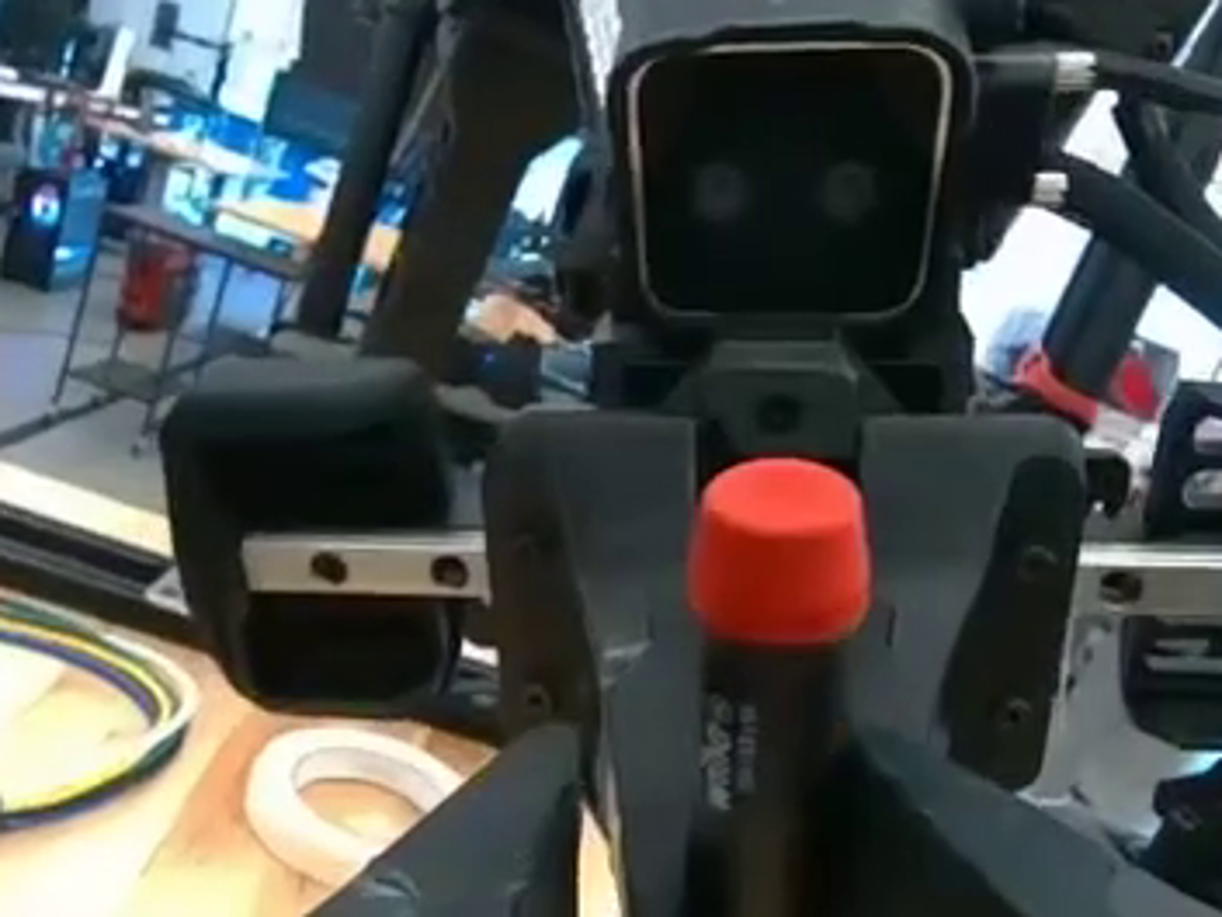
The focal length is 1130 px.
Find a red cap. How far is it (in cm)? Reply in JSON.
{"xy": [779, 540], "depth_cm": 8.8}
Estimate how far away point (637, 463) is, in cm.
15.0
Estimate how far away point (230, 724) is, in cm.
58.8
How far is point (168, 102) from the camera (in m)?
4.485
